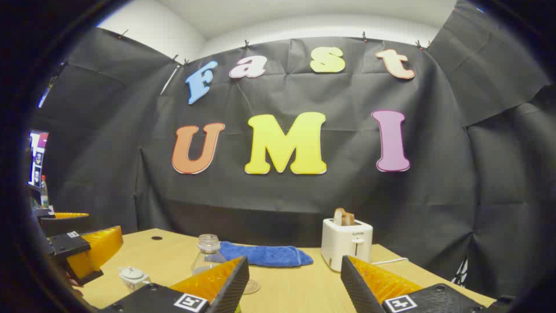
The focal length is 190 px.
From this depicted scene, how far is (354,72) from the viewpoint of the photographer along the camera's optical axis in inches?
34.67

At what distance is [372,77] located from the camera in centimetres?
82.2

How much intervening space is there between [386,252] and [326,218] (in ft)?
0.97

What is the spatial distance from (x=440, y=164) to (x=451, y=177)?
90 mm

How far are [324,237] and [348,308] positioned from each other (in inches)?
14.06

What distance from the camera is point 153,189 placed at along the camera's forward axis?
0.94 m

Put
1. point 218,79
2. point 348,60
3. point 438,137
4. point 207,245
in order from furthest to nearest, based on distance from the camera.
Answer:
point 218,79 → point 348,60 → point 438,137 → point 207,245

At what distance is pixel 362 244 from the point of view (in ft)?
1.36

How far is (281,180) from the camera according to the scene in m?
0.77

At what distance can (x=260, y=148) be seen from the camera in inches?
33.30

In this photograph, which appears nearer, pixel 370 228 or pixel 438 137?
pixel 370 228

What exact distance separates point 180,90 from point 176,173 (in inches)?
29.74

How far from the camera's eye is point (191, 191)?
2.796ft

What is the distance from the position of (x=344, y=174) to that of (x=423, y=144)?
405 mm

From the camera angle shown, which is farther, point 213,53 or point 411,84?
point 213,53

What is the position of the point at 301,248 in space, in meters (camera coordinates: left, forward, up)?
(-0.092, 0.678, -0.432)

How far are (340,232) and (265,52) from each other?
4.341 feet

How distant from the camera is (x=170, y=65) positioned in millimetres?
1342

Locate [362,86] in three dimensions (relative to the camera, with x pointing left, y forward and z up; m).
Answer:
(-0.419, 0.825, 0.429)

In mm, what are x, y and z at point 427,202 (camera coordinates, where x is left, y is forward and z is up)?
(-612, 553, -195)

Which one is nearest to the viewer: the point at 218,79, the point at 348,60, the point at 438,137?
the point at 438,137

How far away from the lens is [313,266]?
48.4 centimetres

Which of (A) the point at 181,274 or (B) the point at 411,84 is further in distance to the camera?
(B) the point at 411,84
